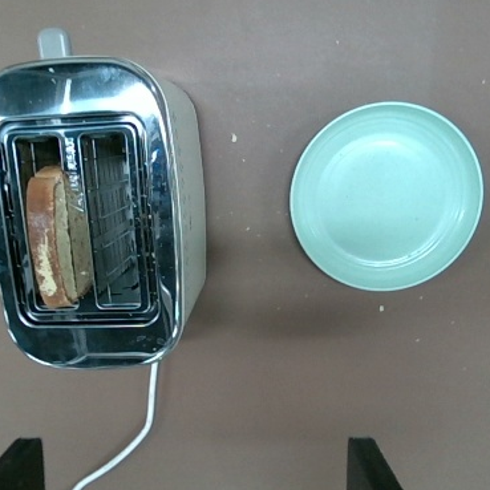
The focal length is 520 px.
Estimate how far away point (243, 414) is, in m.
0.635
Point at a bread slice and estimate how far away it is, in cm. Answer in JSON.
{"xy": [59, 234], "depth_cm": 37.0}
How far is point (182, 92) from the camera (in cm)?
51.3
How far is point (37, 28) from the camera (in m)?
0.549
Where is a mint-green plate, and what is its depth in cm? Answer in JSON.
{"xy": [387, 187], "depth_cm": 55.3}
